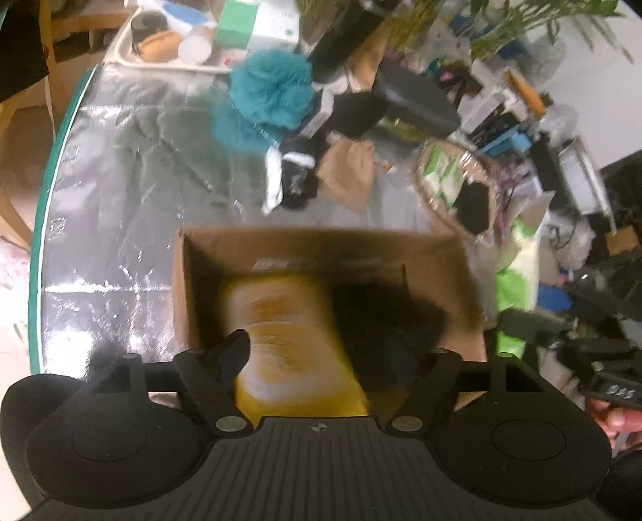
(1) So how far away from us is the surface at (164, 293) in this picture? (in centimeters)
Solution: 29.8 centimeters.
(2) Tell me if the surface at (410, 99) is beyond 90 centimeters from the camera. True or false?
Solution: False.
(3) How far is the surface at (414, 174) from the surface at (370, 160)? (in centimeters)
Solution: 12.4 centimeters.
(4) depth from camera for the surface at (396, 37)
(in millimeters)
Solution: 514 millimeters.
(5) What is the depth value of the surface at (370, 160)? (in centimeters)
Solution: 47.6 centimeters.
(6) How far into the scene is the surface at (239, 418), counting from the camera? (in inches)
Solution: 2.4 inches.
